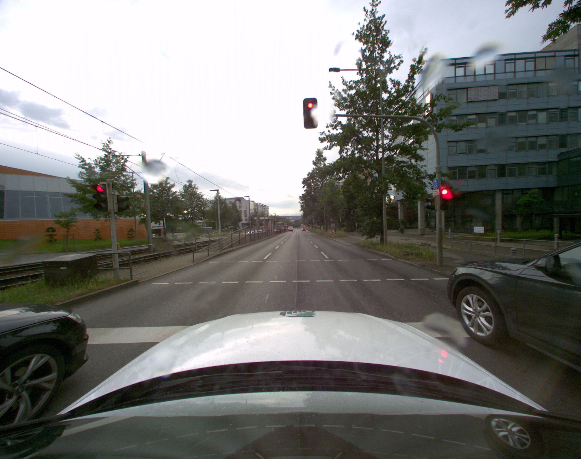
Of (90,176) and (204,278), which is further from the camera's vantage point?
(90,176)

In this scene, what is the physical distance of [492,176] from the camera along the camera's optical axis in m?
28.9

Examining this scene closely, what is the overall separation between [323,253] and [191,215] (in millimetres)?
46073

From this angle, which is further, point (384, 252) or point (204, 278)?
point (384, 252)

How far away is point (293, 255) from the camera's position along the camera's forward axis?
1266 centimetres

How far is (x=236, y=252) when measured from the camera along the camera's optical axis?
14781 mm

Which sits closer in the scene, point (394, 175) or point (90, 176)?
point (394, 175)

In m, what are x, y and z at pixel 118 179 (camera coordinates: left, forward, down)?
(23.07, 28.46, -6.32)

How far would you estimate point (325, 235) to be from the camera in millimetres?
38909

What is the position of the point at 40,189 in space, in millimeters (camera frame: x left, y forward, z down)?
(42161, 36111, -6288)

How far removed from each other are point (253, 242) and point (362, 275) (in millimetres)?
18126

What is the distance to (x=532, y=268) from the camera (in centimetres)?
216

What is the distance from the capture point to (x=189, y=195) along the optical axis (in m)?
52.8

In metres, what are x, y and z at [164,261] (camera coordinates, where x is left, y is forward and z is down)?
(6.57, 10.96, 1.66)

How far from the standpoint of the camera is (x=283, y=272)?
7715 mm

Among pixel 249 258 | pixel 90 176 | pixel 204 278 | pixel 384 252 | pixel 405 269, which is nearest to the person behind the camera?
pixel 204 278

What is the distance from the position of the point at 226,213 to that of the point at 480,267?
245 ft

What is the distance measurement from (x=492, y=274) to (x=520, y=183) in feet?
126

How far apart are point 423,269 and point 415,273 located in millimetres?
1089

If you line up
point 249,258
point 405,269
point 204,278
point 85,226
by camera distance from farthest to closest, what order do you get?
point 85,226, point 249,258, point 405,269, point 204,278

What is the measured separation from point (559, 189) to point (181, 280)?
4535 cm

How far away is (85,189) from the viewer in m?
27.9

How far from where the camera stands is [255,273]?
25.5 ft
